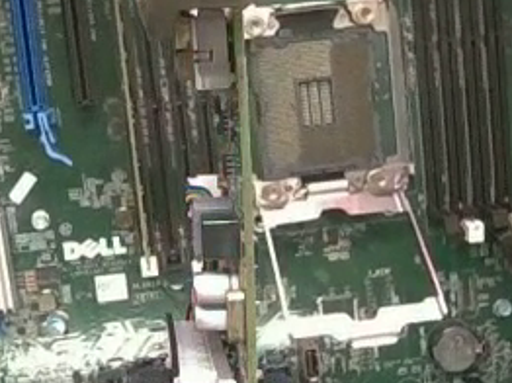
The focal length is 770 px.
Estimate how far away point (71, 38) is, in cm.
31.2
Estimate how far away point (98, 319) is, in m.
0.330
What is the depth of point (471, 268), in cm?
33.5
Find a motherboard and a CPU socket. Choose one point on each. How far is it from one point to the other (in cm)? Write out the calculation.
Motherboard: pixel (51, 170), depth ≈ 32.3 cm
CPU socket: pixel (325, 61), depth ≈ 32.1 cm
Gap across the image ≈ 12.3 cm
Depth gap = 32.3 - 32.1 = 0.2 cm
Total distance = √(gap across the image² + depth gap²) = √(12.3² + 0.2²) = 12.3 cm
